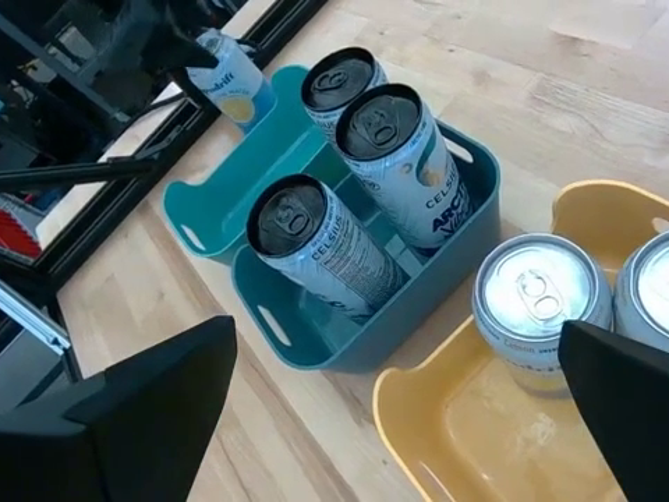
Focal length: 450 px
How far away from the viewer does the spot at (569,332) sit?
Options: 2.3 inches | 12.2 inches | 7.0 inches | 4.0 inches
4.0 inches

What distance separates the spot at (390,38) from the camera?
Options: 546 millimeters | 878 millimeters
546 millimeters

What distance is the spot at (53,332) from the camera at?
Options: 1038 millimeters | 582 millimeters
582 millimeters

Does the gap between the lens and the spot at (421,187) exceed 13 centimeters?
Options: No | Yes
Yes

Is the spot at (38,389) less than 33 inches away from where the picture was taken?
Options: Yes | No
Yes

